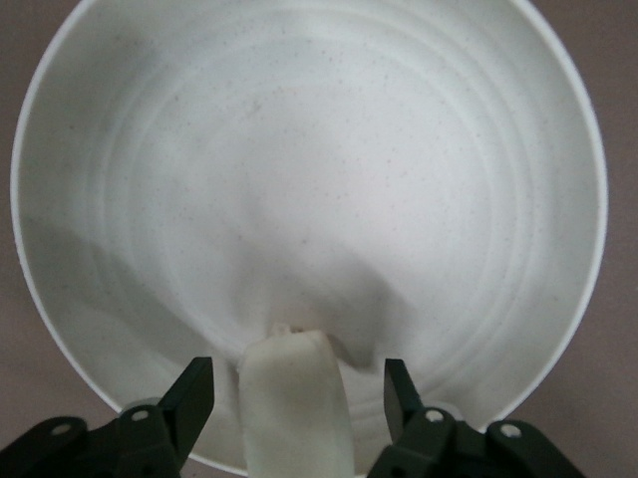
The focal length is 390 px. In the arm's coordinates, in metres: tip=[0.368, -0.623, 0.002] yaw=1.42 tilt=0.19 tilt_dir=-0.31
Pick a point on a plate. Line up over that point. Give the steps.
Plate: at (310, 169)
Where the gripper would land: (297, 389)
Offset right in the image ≈ 0.007 m
Offset up in the image ≈ 0.092 m
Image right, in the arm's axes = (cos(yaw), sin(yaw)) = (cos(1.42), sin(1.42)) = (0.150, 0.989)
Image up, in the arm's axes = (-sin(yaw), cos(yaw)) = (-0.989, 0.150)
Move = offset right · image right + offset up · image up = 0.007 · (0.150, 0.989) + 0.092 · (-0.989, 0.150) = (-0.090, 0.021) m
Target = tip + move = (0.368, -0.623) + (-0.090, 0.021) = (0.278, -0.602) m
Distance to move = √((-0.090)² + 0.021²) = 0.092 m
Lined up to begin with (within 0.02 m)? 0.092 ≥ 0.02, so no
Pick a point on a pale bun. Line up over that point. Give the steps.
Pale bun: at (296, 403)
Where the gripper would land: (297, 389)
Offset right in the image ≈ 0.002 m
Offset up in the image ≈ 0.012 m, after correcting for the viewing angle (in raw pixels, the point is below the landing spot)
Image right, in the arm's axes = (cos(yaw), sin(yaw)) = (cos(1.42), sin(1.42)) = (0.150, 0.989)
Image up, in the arm's axes = (-sin(yaw), cos(yaw)) = (-0.989, 0.150)
Move = offset right · image right + offset up · image up = 0.002 · (0.150, 0.989) + 0.012 · (-0.989, 0.150) = (-0.012, 0.004) m
Target = tip + move = (0.368, -0.623) + (-0.012, 0.004) = (0.356, -0.619) m
Distance to move = √((-0.012)² + 0.004²) = 0.013 m
Lined up to begin with (within 0.02 m)? 0.013 < 0.02, so yes
